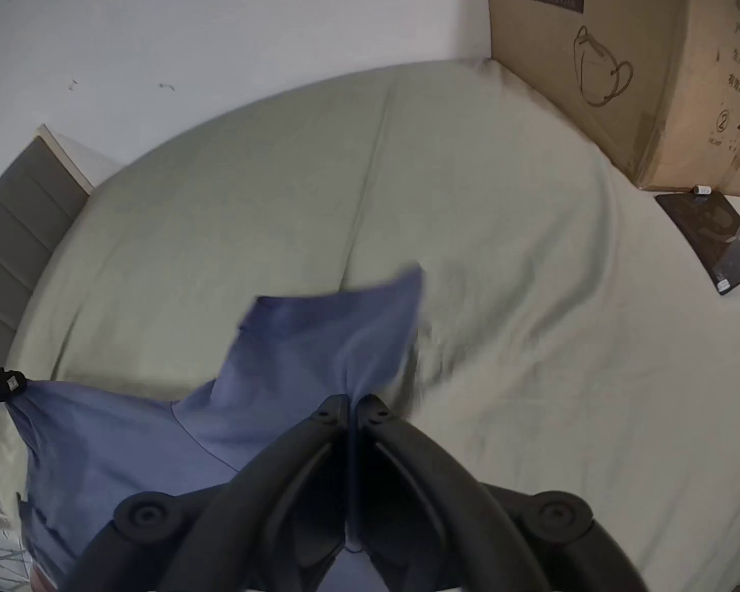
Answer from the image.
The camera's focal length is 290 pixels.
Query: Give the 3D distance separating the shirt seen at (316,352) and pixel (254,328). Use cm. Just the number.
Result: 7.3
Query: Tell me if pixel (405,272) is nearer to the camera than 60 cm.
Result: yes
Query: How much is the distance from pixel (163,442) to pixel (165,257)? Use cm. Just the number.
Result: 26.4
